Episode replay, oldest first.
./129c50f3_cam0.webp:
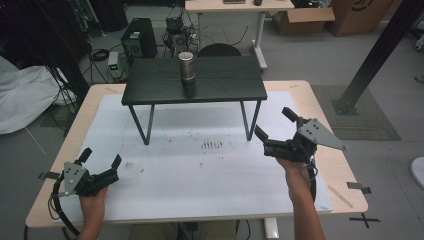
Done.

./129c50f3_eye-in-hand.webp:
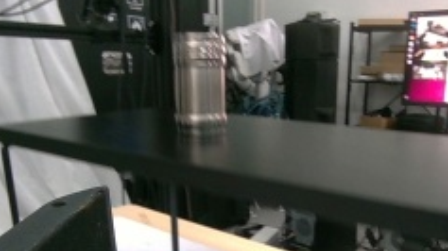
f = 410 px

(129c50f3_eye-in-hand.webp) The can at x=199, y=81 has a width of 4 cm.
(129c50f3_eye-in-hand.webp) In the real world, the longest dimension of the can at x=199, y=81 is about 7 cm.
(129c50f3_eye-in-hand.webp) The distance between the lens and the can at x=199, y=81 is 32 cm.
